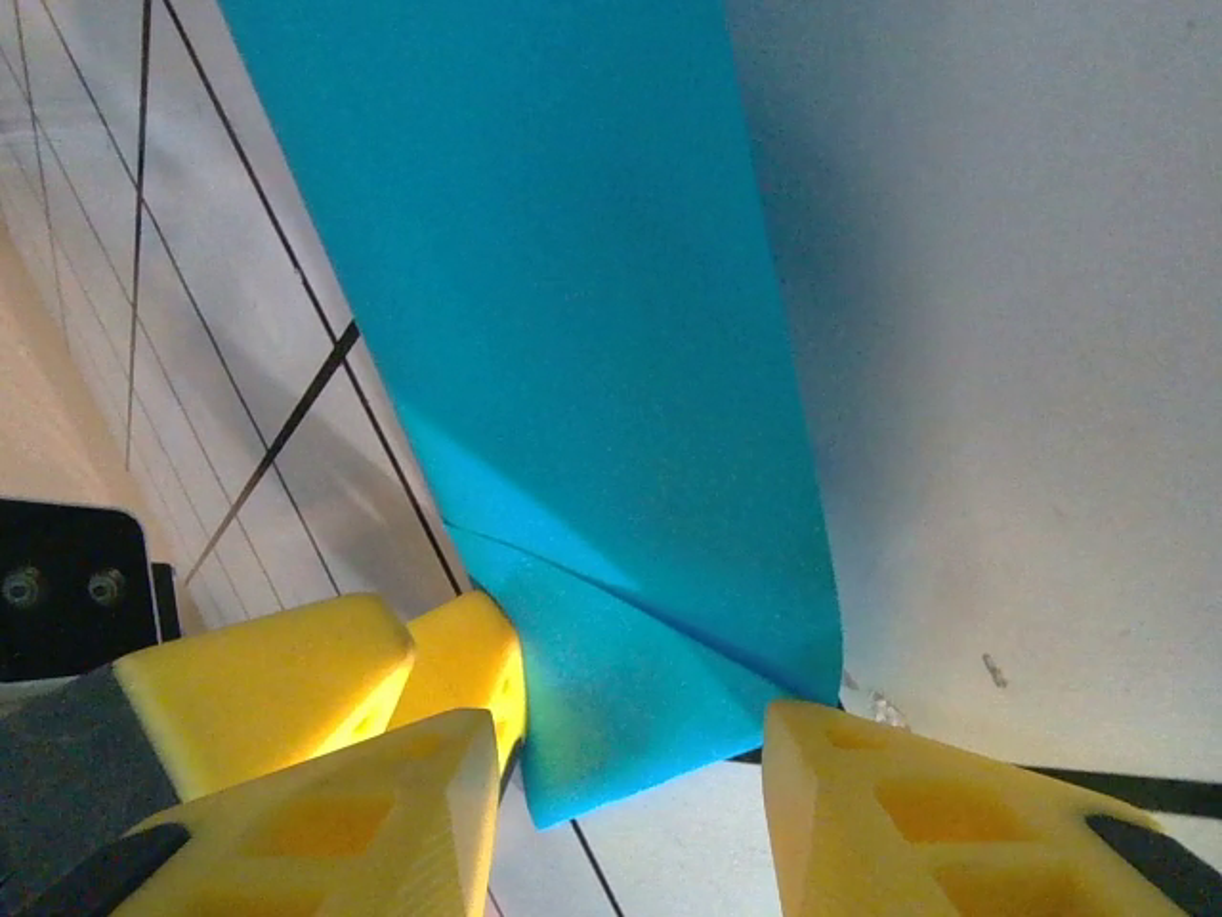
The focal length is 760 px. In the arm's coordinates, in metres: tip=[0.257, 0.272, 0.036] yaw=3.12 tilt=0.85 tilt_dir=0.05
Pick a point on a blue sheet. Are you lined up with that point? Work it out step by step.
Blue sheet: at (524, 176)
Going straight down, the gripper lands at: (733, 665)
Offset right in the image ≈ -0.032 m
Offset up in the image ≈ 0.061 m
Image right, in the arm's axes = (cos(yaw), sin(yaw)) = (cos(3.12), sin(3.12)) = (-1.000, 0.022)
Image up, in the arm's axes = (-sin(yaw), cos(yaw)) = (-0.022, -1.000)
Move = offset right × image right + offset up × image up = -0.032 × (-1.000, 0.022) + 0.061 × (-0.022, -1.000) = (0.031, -0.062) m
New position = tip + move = (0.257, 0.272) + (0.031, -0.062) = (0.288, 0.210) m
Distance to move = √(0.031² + (-0.062)²) = 0.069 m
Lined up (within 0.02 m)? 0.069 ≥ 0.02, so no
